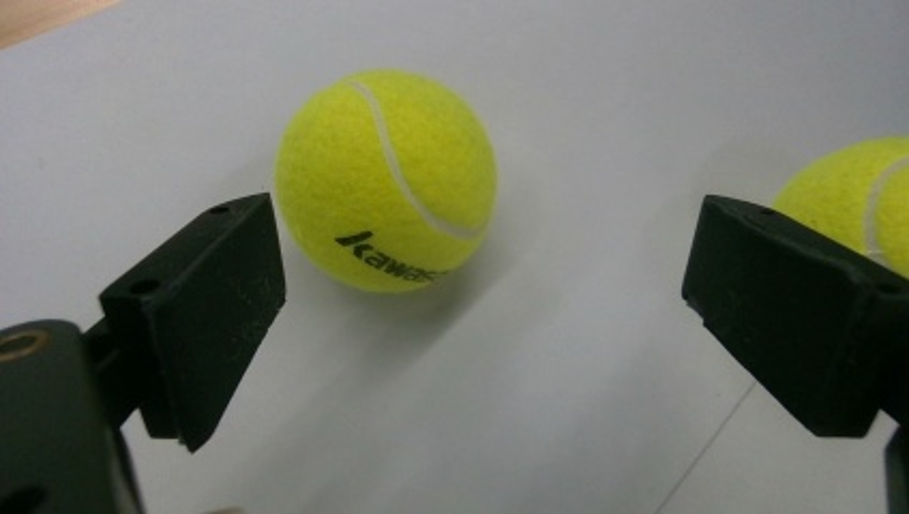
Set the gripper width for the tennis ball at [386, 165]: how wide is it? Reply in plain English. Answer: That'd be about 6.1 centimetres.
how far away is the tennis ball at [386, 165] from the camera in this shot
Reply in plain English. Answer: I'd say 11.4 centimetres.
